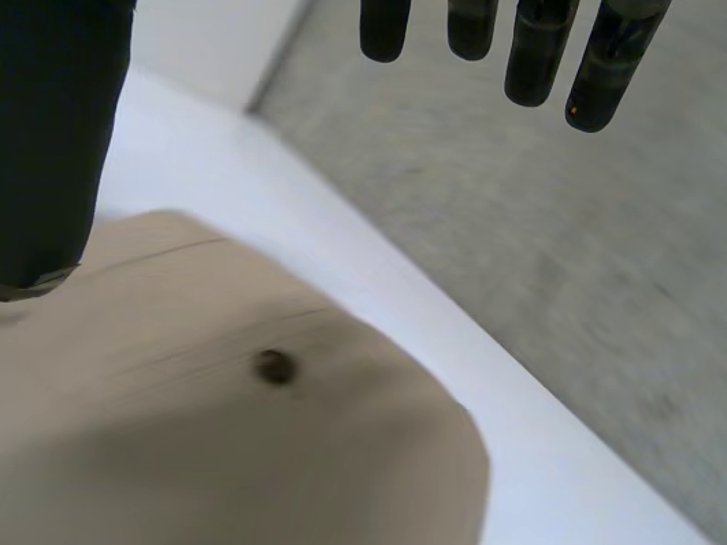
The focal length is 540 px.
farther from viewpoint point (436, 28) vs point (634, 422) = Point (436, 28).
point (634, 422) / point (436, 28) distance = 58.1 cm.
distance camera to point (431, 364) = 49.6 cm.
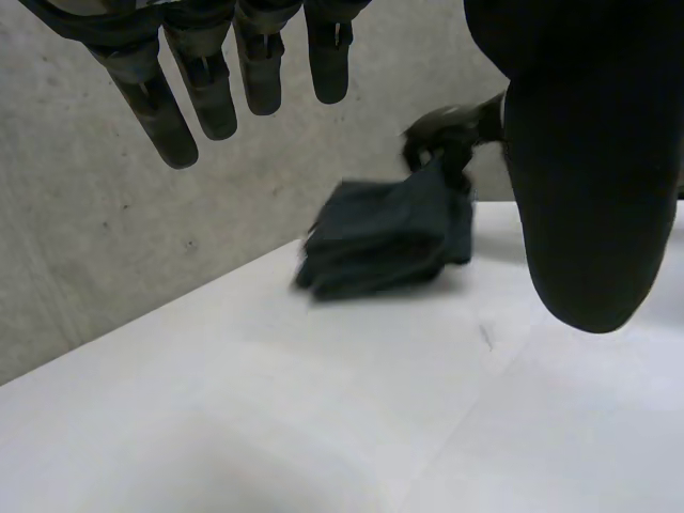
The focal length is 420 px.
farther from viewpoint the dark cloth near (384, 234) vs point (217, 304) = Point (217, 304).
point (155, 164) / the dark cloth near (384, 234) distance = 40.0 cm.
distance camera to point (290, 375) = 41.1 cm.
